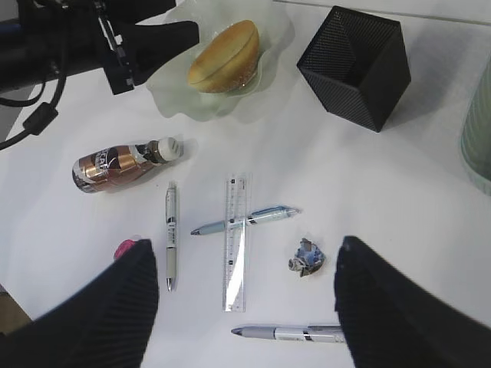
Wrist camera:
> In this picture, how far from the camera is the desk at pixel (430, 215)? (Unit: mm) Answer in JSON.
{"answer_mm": 377}
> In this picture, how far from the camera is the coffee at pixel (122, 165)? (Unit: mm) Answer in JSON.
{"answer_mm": 552}
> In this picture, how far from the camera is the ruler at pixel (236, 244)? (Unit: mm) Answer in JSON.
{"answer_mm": 465}
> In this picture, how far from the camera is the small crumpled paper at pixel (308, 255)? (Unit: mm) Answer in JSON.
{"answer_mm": 411}
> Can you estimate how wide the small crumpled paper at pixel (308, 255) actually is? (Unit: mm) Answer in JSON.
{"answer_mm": 31}
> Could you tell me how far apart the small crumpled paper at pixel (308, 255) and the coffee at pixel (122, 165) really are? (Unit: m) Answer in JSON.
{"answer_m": 0.303}
